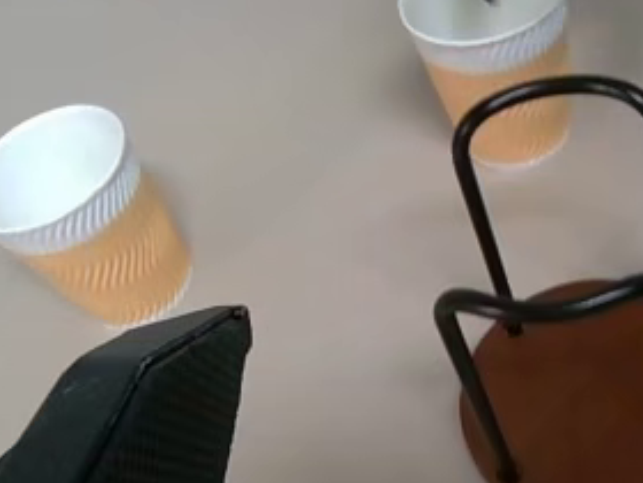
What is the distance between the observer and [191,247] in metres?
0.449

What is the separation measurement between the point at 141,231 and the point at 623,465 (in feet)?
0.723

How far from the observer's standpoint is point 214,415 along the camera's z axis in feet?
0.304

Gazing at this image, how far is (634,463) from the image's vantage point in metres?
0.302

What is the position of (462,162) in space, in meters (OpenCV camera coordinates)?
(0.045, -0.025, 0.287)

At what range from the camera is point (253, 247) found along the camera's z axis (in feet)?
1.432

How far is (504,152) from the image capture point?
16.22 inches

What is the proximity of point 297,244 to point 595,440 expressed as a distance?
6.80 inches

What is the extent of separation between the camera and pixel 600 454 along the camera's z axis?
0.309 m

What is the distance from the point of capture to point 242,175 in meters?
0.467

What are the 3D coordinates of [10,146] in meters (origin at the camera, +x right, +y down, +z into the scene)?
(-0.131, -0.040, 0.409)

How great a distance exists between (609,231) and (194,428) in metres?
0.319

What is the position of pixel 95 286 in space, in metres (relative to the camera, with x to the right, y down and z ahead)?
(-0.096, 0.020, 0.409)

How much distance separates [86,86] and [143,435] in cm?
50.9

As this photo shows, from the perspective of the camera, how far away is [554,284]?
36.8 centimetres

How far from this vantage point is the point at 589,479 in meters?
0.305
